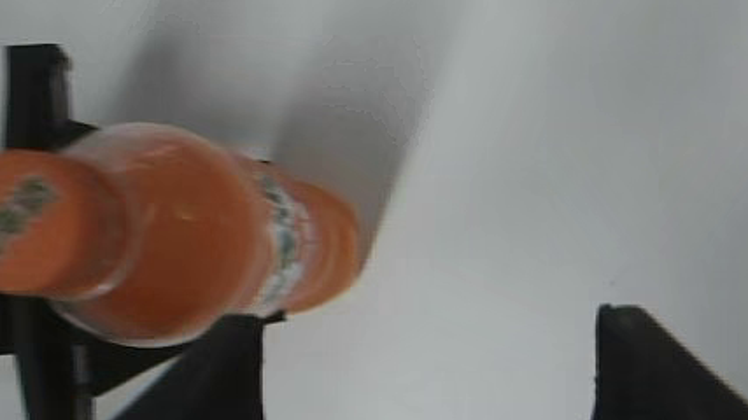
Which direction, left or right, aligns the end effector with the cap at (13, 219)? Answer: left
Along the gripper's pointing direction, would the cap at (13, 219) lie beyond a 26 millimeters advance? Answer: yes
